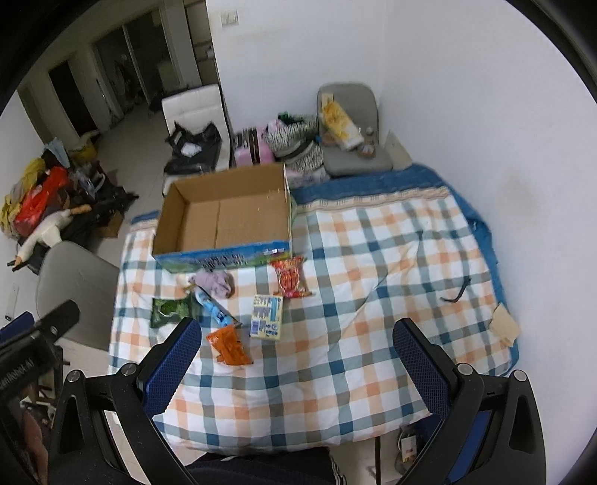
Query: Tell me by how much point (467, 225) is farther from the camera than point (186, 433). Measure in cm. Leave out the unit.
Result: 20.8
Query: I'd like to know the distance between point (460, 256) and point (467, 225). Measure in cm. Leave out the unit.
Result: 11.3
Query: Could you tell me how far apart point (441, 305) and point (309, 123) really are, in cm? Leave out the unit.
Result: 118.2
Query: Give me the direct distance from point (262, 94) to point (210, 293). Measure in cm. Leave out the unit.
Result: 119.9
